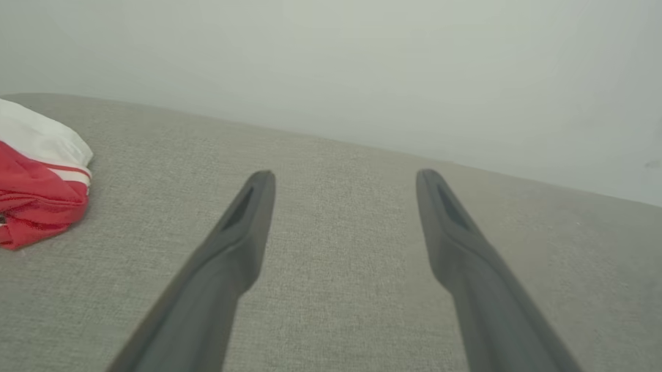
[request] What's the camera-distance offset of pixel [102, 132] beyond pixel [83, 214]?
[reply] About 9.9 cm.
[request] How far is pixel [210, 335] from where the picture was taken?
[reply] About 6.9 cm.
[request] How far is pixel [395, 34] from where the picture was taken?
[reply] About 55.2 cm.
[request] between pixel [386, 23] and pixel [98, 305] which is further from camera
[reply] Pixel [386, 23].
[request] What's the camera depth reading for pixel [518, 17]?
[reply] About 53.7 cm.
